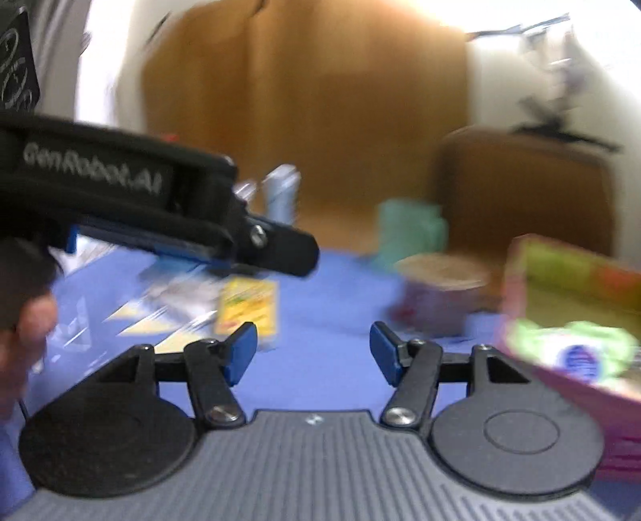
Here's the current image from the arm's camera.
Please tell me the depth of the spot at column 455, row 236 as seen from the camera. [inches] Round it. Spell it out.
seventeen inches

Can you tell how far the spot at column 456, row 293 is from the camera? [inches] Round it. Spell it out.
nine inches

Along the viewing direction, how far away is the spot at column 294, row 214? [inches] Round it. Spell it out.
twenty-two inches

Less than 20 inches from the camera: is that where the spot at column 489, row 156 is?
yes

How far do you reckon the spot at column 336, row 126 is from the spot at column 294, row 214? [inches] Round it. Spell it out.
seven inches

